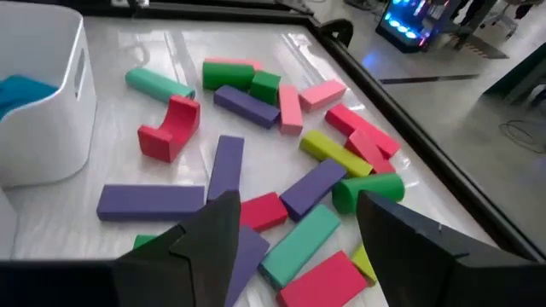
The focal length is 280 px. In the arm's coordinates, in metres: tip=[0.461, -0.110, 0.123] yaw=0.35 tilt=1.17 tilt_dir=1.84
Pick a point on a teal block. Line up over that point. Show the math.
Teal block: at (300, 243)
Where the gripper would land: (256, 305)
Gap right in the image: about 0.031 m
Gap up in the image: about 0.042 m
Image right, in the arm's axes = (cos(yaw), sin(yaw)) = (cos(0.35), sin(0.35)) = (0.939, 0.343)
Image up, in the arm's axes = (-sin(yaw), cos(yaw)) = (-0.343, 0.939)
Move = gap right * image right + gap up * image up = 0.031 * (0.939, 0.343) + 0.042 * (-0.343, 0.939) = (0.015, 0.050) m
Target = tip + move = (0.461, -0.110) + (0.015, 0.050) = (0.476, -0.060) m
Distance to move = sqrt(0.015^2 + 0.050^2) = 0.052 m
Lined up before the move (within 0.02 m)? 0.052 >= 0.02, so no
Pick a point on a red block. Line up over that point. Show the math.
Red block: at (262, 210)
Where the gripper would land: (256, 305)
Gap right in the image: about -0.002 m
Gap up in the image: about 0.066 m
Image right, in the arm's axes = (cos(yaw), sin(yaw)) = (cos(0.35), sin(0.35)) = (0.939, 0.343)
Image up, in the arm's axes = (-sin(yaw), cos(yaw)) = (-0.343, 0.939)
Move = gap right * image right + gap up * image up = -0.002 * (0.939, 0.343) + 0.066 * (-0.343, 0.939) = (-0.025, 0.061) m
Target = tip + move = (0.461, -0.110) + (-0.025, 0.061) = (0.436, -0.049) m
Distance to move = sqrt((-0.025)^2 + 0.061^2) = 0.066 m
Lined up before the move (within 0.02 m)? 0.066 >= 0.02, so no
